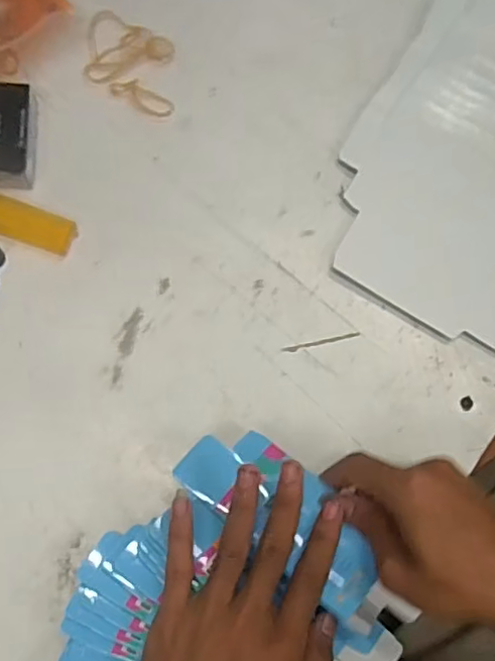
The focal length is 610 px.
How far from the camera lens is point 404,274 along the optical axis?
1.375 ft

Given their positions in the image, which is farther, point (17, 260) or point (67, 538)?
point (17, 260)

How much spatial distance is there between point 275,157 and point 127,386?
185 mm

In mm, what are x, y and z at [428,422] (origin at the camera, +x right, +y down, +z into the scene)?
(119, 61, 390)

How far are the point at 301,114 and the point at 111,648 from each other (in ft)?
1.212

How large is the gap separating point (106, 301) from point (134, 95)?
0.461 ft

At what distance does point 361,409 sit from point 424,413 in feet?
0.140

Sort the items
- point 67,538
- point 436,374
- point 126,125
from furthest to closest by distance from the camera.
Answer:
point 126,125 → point 436,374 → point 67,538

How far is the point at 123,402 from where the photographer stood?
388mm

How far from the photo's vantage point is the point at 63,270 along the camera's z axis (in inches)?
16.30

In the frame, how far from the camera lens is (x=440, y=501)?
28.8 cm

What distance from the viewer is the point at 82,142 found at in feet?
1.436

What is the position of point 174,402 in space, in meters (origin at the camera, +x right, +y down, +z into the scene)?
(-0.046, 0.047, 0.389)

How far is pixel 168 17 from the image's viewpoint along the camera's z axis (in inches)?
18.69

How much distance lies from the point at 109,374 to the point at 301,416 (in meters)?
0.126

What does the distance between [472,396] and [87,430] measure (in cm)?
25.2

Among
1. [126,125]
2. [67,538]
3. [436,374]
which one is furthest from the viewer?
[126,125]

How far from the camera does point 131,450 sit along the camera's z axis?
1.237 ft

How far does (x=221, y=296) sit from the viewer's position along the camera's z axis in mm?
414

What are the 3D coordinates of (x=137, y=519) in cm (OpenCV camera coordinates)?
(-6.8, 11.6, 36.1)

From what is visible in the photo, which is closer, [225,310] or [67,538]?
[67,538]

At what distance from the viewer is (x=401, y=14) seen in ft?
1.555

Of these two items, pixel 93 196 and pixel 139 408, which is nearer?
pixel 139 408
